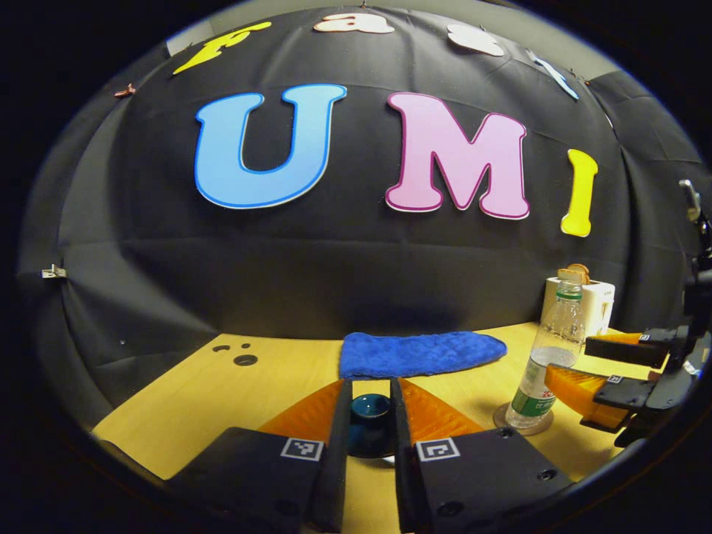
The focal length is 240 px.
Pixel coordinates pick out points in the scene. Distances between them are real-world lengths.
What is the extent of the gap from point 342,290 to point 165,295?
47.4 cm

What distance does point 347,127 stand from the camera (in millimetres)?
391

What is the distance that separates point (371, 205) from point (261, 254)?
0.246 meters

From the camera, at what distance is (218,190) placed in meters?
0.379

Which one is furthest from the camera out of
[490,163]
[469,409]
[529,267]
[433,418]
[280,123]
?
[529,267]

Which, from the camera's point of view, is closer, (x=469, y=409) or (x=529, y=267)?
(x=469, y=409)

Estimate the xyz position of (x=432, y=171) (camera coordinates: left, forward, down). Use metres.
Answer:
(-0.149, 0.416, -0.216)

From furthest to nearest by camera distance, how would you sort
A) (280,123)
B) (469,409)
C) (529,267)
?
(529,267) → (280,123) → (469,409)

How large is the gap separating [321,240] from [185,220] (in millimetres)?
314

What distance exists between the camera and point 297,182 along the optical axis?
1.315ft

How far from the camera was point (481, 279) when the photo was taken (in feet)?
1.594

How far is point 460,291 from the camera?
493 mm

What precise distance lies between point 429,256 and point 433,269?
3.3 cm

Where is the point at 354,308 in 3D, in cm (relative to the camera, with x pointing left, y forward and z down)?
(0.3, 50.1, 10.1)

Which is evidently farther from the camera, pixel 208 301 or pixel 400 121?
pixel 208 301

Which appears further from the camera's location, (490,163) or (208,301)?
(208,301)

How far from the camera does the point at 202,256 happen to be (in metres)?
0.443

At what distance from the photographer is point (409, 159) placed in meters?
0.411

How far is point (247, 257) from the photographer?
454mm

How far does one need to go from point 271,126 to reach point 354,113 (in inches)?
6.67

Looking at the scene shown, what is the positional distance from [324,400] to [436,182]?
1.505 feet

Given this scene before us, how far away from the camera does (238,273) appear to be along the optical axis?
0.466 meters

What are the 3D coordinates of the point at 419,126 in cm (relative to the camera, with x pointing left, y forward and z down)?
(-12.7, 39.2, -33.1)
